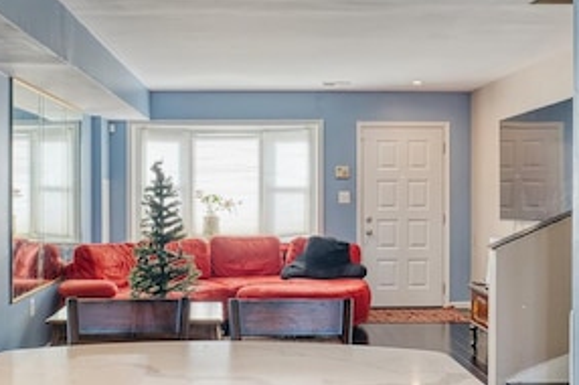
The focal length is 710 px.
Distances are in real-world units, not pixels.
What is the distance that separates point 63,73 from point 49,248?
5.79 ft

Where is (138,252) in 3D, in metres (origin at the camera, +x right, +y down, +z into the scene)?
(-0.76, 0.30, 3.55)

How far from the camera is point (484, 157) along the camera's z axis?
7763 millimetres

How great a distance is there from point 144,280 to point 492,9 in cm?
261

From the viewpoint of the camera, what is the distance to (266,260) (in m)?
7.33

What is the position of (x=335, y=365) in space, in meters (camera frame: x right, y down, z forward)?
(0.10, 0.40, 1.68)

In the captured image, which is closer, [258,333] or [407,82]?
[258,333]

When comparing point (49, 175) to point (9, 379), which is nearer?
point (9, 379)

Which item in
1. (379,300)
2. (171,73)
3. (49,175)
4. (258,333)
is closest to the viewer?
(258,333)

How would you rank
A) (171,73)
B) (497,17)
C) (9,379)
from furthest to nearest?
(171,73), (497,17), (9,379)

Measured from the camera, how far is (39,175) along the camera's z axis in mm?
5365

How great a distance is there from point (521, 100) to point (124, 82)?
3.59 metres

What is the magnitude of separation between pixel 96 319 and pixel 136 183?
19.9 ft

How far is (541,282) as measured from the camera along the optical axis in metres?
4.40

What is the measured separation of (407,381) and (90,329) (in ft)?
3.26

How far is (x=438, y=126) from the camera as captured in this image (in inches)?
322

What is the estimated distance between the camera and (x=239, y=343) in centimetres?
190

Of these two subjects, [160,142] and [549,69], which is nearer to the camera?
[549,69]

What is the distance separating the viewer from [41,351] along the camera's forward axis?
1.79 m

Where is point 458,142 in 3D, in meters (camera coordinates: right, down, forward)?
(1.89, -0.56, 8.17)

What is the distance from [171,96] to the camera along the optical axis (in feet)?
26.2

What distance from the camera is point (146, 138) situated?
8.08 m

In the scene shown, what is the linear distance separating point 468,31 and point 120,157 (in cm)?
441
